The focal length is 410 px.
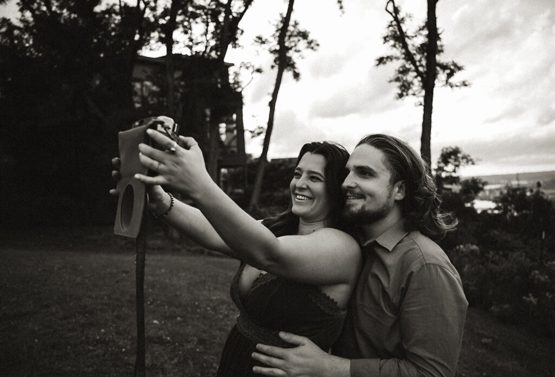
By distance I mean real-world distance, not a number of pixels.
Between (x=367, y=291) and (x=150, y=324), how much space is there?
207 inches

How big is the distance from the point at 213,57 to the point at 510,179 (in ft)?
41.5

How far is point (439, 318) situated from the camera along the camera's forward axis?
1826 millimetres

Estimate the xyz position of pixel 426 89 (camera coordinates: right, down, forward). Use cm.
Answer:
(471, -314, 1302)

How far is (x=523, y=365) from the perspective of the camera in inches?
249

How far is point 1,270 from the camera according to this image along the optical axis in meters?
9.23

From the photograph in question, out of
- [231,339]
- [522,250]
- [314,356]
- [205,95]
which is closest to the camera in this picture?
[314,356]

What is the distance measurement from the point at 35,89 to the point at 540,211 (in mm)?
19484

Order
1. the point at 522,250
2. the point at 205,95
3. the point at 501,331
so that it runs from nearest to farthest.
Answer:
the point at 501,331 < the point at 522,250 < the point at 205,95

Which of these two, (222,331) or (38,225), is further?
(38,225)

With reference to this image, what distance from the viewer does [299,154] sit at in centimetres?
259

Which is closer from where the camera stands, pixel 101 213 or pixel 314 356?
pixel 314 356

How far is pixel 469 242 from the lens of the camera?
42.0 ft

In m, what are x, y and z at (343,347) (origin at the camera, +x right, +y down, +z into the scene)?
(0.36, 0.87, 2.24)

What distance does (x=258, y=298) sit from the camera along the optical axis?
7.12 feet

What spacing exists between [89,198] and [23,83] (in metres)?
6.06

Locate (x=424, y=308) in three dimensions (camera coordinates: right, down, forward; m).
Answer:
(0.66, 0.54, 1.85)

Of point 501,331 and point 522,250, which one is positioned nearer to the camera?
point 501,331

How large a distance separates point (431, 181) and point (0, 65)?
19.4 metres

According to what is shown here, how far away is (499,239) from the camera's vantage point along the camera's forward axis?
482 inches

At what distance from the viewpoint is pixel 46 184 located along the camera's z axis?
20.1 m

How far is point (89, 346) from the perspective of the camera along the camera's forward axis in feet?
17.6

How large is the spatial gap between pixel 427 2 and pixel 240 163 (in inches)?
594
